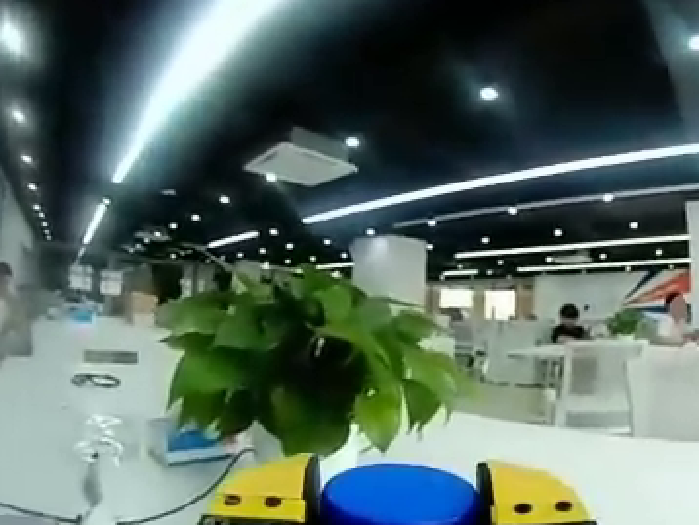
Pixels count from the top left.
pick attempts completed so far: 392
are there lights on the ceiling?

yes, lots of them

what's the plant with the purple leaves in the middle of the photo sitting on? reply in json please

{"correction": "the plant's leaves are green, not purple", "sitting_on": "a white surface"}

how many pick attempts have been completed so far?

392 pick attempts

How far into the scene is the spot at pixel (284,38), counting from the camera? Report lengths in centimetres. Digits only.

258

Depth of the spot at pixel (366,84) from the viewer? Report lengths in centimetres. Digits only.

300

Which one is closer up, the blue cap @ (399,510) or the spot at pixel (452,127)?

blue cap @ (399,510)

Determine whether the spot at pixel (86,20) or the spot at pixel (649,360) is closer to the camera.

spot at pixel (649,360)

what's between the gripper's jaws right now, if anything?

a round blue object

